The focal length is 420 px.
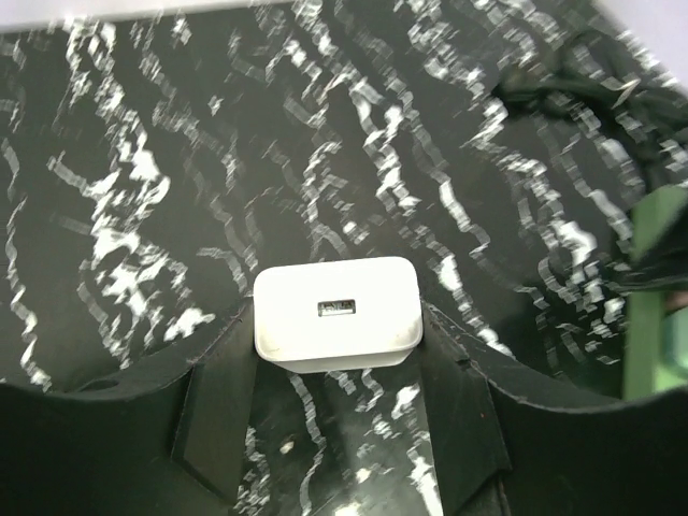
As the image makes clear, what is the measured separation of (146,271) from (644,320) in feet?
1.20

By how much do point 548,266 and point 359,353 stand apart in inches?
10.57

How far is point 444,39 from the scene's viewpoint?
452 mm

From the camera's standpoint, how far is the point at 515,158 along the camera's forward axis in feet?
1.27

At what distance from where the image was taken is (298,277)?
0.445 feet

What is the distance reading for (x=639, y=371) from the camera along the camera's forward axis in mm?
294

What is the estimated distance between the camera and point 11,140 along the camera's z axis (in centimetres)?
31.6

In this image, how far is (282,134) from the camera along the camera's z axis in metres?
0.36

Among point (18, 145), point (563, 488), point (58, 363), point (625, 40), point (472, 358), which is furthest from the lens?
point (625, 40)

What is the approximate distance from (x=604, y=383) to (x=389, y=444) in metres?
0.17

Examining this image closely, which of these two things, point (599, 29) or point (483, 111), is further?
point (599, 29)

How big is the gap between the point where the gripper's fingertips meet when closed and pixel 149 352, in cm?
17.2

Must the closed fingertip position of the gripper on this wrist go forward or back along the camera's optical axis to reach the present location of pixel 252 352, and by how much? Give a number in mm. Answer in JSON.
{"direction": "back", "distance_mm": 23}

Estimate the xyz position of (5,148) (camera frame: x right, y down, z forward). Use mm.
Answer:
(-255, -85, 312)

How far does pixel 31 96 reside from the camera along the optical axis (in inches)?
13.24

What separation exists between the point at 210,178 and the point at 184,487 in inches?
11.18

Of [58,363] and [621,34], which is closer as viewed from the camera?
[58,363]

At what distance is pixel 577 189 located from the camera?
1.254 ft

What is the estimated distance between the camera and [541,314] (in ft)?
1.04

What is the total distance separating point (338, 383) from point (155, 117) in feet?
0.86

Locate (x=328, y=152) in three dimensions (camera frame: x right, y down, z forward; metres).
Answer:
(-0.015, -0.094, 0.357)

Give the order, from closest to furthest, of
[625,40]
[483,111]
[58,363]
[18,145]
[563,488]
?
[563,488], [58,363], [18,145], [483,111], [625,40]

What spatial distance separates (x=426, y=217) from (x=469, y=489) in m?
0.27

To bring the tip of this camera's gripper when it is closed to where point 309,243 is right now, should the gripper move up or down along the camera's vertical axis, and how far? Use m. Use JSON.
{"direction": "up", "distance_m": 0.033}

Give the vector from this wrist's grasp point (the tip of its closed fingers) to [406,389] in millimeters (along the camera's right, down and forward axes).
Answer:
(43, 65, 129)

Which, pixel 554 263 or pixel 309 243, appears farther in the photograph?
pixel 554 263

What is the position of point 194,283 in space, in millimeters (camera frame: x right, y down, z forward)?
(-104, 15, 288)
